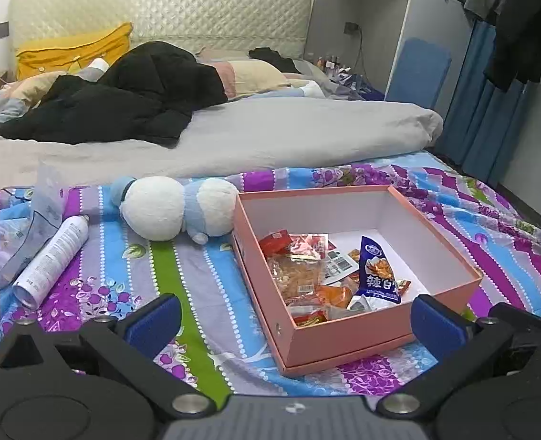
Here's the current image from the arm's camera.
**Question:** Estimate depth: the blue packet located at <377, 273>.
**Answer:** About 0.551 meters.

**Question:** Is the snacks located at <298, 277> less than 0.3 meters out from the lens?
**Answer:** No.

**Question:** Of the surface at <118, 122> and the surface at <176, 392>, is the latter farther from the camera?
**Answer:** No.

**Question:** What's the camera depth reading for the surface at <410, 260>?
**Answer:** About 0.698 meters.

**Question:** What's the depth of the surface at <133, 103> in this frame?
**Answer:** About 0.898 meters.

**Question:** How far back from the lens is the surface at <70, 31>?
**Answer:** About 1.507 meters.

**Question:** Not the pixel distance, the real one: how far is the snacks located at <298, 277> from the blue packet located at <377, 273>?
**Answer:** About 0.135 meters.

